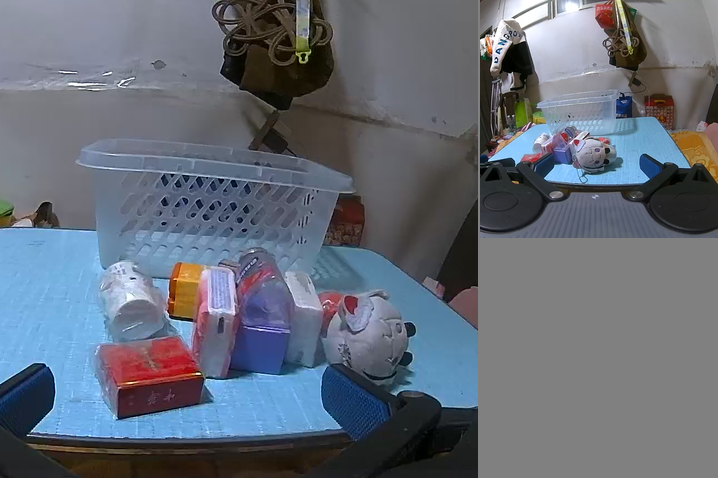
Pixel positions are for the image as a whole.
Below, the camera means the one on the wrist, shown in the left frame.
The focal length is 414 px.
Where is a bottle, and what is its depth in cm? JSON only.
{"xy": [257, 268], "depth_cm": 30.0}
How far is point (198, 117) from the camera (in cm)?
113.8
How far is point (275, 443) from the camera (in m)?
0.232
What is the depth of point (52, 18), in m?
1.003
